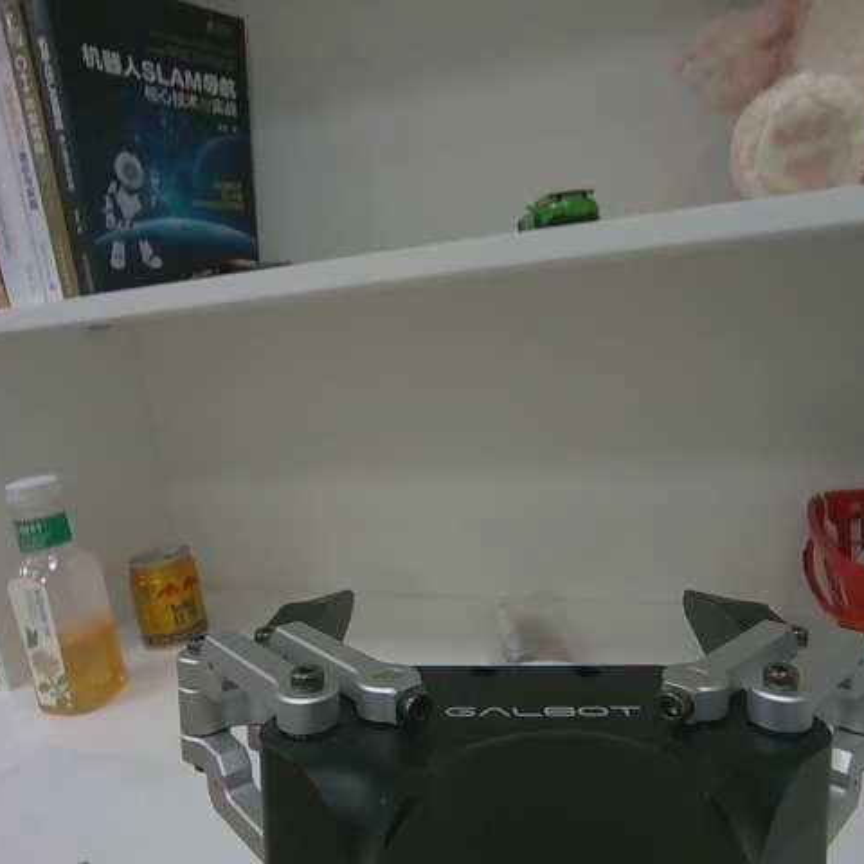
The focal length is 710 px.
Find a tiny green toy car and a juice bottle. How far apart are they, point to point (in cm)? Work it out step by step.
Tiny green toy car: at (562, 207), depth ≈ 42.1 cm
Juice bottle: at (58, 594), depth ≈ 58.4 cm
Offset across the image ≈ 48.1 cm
Depth offset = 58.4 - 42.1 = 16.3 cm
Total distance = √(offset across the image² + depth offset²) = √(48.1² + 16.3²) = 50.8 cm
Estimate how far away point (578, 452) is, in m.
0.674
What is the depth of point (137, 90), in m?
0.605
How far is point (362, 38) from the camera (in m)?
0.653
